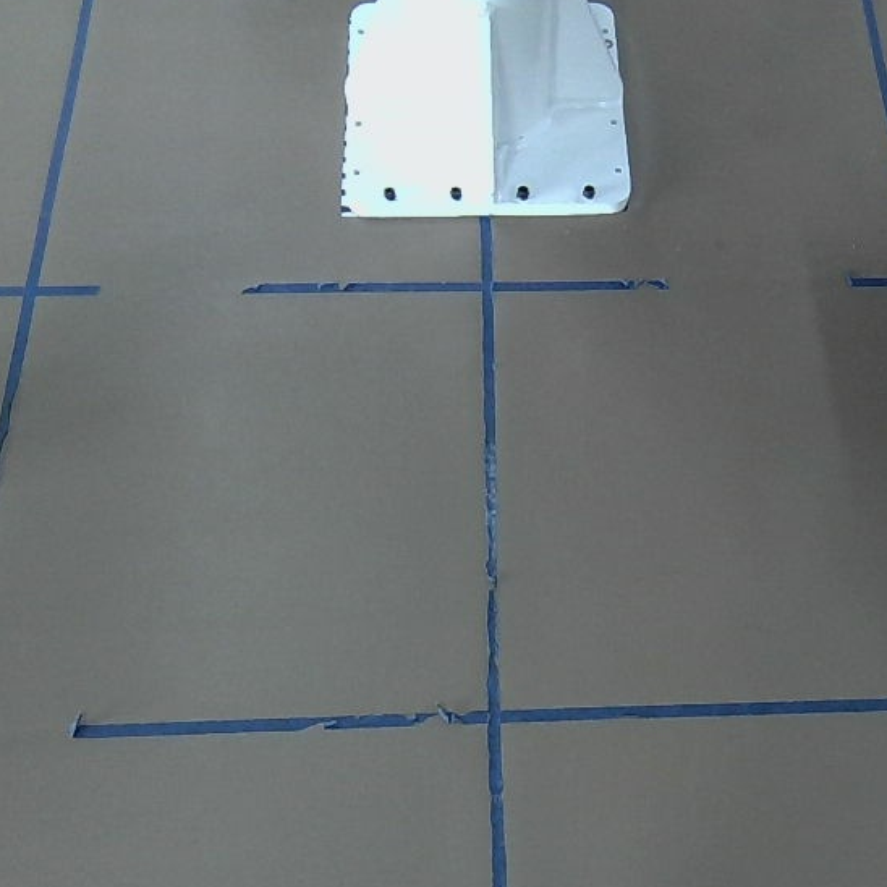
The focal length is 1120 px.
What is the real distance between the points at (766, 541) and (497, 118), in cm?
44.2
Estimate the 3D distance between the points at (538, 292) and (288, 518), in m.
0.303
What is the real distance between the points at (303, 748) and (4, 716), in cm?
22.0
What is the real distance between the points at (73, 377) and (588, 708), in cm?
51.1
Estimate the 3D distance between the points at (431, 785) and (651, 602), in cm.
22.0
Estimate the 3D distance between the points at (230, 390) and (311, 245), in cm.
16.6
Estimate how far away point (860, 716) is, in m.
0.847
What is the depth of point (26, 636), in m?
0.842
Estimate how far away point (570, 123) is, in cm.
105.7
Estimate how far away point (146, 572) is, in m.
0.871
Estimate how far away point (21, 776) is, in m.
0.803
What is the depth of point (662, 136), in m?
1.074
